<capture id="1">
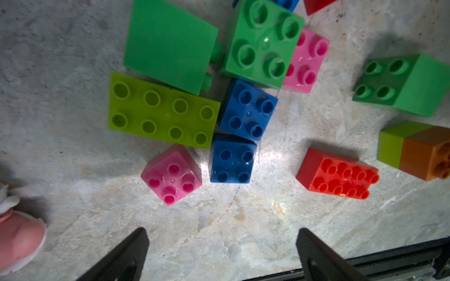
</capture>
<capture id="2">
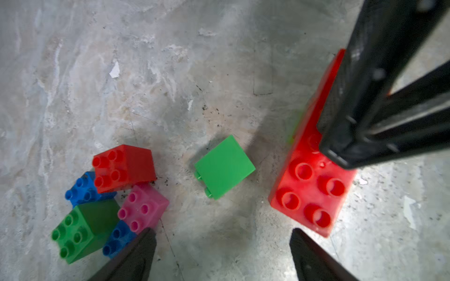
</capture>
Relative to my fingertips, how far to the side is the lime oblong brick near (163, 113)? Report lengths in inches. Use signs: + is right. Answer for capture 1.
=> -1.4
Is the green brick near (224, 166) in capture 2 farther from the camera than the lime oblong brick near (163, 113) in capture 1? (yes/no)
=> yes
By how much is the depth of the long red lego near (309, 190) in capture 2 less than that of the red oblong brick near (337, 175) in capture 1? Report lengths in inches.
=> 1.8
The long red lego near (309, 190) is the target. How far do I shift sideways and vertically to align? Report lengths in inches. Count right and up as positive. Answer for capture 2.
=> (2.1, 0.8)
